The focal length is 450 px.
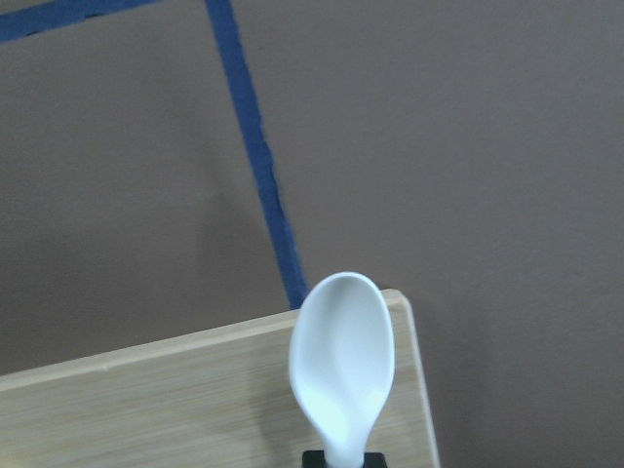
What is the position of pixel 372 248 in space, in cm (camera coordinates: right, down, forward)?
(2.6, 0.5, 19.5)

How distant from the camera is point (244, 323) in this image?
191 mm

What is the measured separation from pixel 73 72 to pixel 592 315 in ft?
0.802

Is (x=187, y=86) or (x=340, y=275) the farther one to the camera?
(x=187, y=86)

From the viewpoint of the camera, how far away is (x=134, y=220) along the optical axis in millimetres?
188

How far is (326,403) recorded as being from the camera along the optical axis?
0.148 m

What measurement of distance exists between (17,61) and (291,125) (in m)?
0.111

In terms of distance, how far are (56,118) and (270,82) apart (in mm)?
87

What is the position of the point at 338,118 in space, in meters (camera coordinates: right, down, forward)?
(0.011, -0.049, 0.188)

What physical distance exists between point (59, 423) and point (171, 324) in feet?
0.182

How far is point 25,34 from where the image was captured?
0.581 feet

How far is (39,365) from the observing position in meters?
0.192

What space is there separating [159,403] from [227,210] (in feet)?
0.267

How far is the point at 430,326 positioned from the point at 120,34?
0.176 meters

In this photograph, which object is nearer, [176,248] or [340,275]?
[340,275]

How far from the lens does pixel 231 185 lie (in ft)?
0.619

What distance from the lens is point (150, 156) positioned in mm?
185

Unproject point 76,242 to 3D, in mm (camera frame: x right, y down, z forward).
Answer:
(-97, 2, 187)

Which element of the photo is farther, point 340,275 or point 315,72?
point 315,72

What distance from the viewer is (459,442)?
20.7 cm

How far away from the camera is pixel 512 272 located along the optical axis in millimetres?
200
